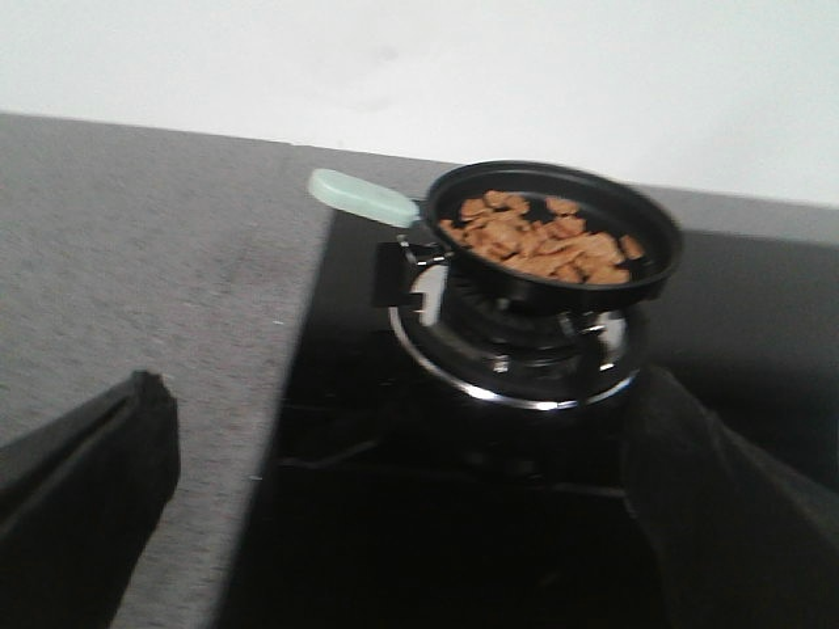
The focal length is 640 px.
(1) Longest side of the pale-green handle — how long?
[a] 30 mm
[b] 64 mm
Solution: [b]
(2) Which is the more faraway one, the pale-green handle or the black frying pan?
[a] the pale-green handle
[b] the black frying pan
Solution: [b]
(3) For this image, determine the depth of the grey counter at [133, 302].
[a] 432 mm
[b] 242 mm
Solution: [a]
